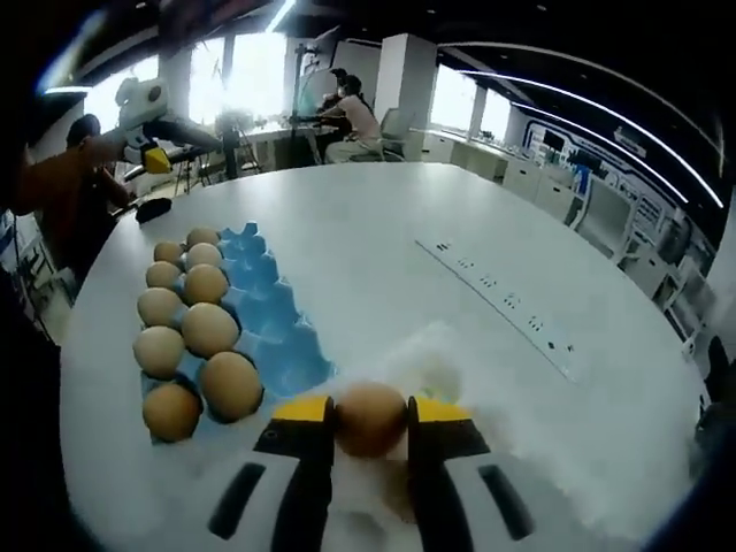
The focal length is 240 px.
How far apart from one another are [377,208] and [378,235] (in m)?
0.10

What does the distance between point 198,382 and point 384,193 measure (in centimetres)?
46.6

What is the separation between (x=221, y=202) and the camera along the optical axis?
40.0cm

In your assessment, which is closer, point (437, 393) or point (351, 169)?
point (437, 393)

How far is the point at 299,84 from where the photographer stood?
3.981 feet

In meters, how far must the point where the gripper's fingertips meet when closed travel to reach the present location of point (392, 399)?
0.02

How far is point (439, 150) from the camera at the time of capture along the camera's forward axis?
2677 mm

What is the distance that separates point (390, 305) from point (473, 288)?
0.11m

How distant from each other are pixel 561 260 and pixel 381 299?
0.40 m

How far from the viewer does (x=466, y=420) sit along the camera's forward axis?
0.08 meters

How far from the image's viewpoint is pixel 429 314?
235 millimetres

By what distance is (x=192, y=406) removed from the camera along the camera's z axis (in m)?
0.10

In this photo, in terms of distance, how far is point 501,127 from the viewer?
5.07 metres

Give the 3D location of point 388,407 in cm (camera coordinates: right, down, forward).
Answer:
(0.8, 5.6, 9.9)

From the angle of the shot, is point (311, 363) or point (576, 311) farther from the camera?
point (576, 311)

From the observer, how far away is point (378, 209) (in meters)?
0.41

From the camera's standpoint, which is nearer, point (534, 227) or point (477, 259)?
point (477, 259)

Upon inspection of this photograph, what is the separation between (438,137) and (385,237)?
3.04 meters

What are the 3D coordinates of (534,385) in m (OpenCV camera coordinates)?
(0.154, 0.097, 0.176)

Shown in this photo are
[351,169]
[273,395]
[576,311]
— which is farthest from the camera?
[351,169]

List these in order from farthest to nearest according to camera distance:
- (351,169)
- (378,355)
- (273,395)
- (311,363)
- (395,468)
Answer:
(351,169)
(378,355)
(311,363)
(273,395)
(395,468)

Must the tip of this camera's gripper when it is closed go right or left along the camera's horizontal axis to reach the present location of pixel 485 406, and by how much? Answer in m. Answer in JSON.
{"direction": "right", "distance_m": 0.064}

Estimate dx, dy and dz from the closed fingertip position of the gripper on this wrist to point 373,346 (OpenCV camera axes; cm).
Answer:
(-1.0, -0.2, 7.2)

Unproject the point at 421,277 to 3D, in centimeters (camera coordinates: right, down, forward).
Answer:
(5.9, -0.6, 27.9)

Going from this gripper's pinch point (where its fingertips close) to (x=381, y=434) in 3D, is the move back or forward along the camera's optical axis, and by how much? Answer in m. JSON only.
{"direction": "back", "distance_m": 0.035}

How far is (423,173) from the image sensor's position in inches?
26.68

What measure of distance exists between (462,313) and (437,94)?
5.89 metres
